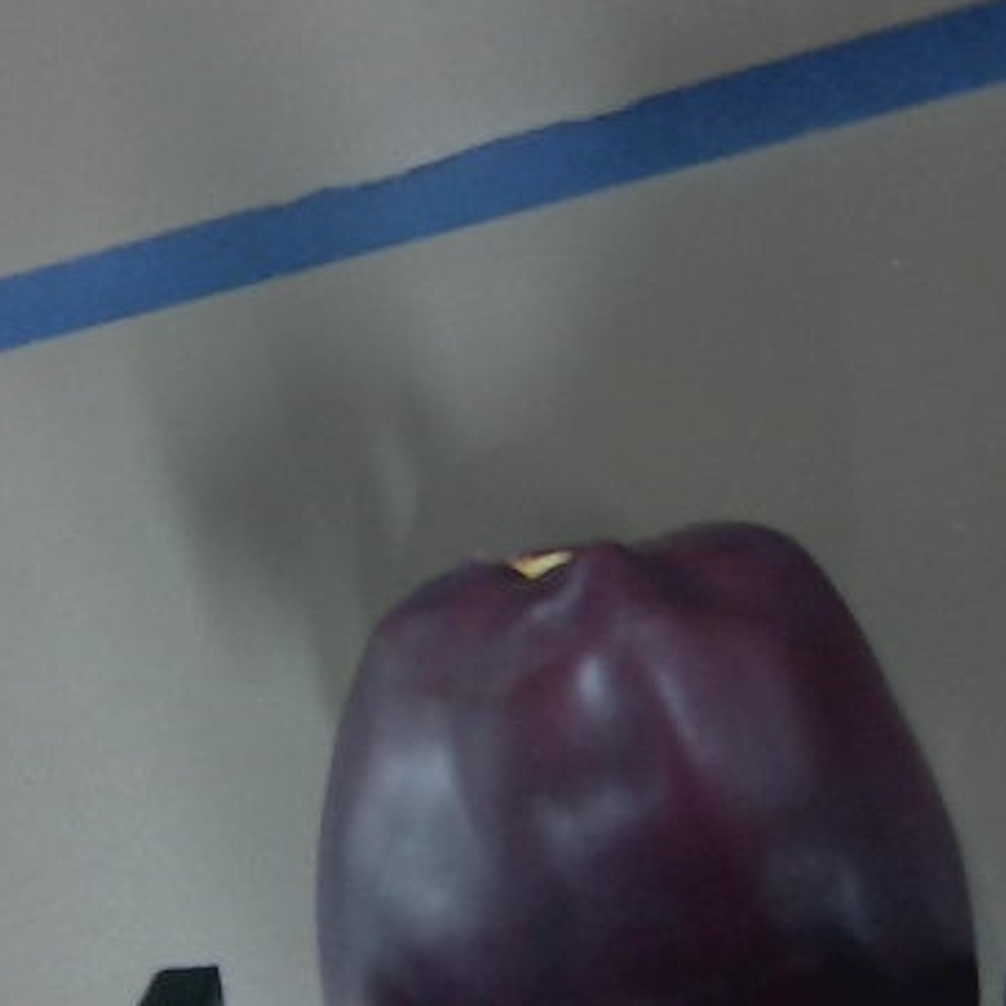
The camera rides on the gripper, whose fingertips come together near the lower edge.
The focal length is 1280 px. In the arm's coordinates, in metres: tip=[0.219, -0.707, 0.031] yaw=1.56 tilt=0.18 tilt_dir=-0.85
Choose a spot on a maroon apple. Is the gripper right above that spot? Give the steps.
Maroon apple: at (645, 924)
Where the gripper would land: (607, 989)
Offset right in the image ≈ 0.006 m
Offset up in the image ≈ 0.024 m
Image right, in the arm's axes = (cos(yaw), sin(yaw)) = (cos(1.56), sin(1.56)) = (0.011, 1.000)
Image up, in the arm's axes = (-sin(yaw), cos(yaw)) = (-1.000, 0.011)
Move = offset right × image right + offset up × image up = 0.006 × (0.011, 1.000) + 0.024 × (-1.000, 0.011) = (-0.024, 0.006) m
New position = tip + move = (0.219, -0.707) + (-0.024, 0.006) = (0.195, -0.701) m
Distance to move = √((-0.024)² + 0.006²) = 0.025 m
Lined up (within 0.02 m)? 0.025 ≥ 0.02, so no
